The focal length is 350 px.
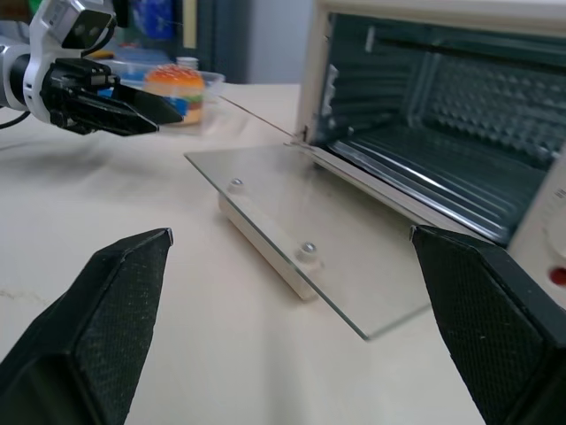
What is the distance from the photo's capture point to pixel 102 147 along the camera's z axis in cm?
43.7

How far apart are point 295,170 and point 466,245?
0.340 meters

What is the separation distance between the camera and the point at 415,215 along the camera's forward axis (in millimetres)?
289

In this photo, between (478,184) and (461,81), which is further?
(461,81)

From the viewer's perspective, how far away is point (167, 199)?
1.091 ft

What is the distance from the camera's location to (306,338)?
0.669 ft

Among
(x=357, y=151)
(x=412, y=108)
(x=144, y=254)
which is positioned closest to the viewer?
(x=144, y=254)

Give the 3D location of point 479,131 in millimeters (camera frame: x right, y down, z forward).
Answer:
(251, -100, 432)

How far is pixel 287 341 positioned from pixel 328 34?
11.85 inches

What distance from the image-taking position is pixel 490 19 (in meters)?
0.230

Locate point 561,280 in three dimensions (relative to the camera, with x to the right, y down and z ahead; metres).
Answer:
(0.181, 0.044, 0.220)

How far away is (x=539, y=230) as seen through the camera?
0.220 m

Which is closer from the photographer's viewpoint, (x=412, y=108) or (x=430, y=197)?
(x=430, y=197)

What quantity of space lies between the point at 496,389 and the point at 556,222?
0.194m

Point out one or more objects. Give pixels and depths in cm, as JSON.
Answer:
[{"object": "oven", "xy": [441, 114], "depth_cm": 46.1}]

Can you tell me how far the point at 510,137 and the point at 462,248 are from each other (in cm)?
41.1

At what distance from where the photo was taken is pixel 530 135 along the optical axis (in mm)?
388

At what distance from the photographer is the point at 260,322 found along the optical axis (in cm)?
21.3
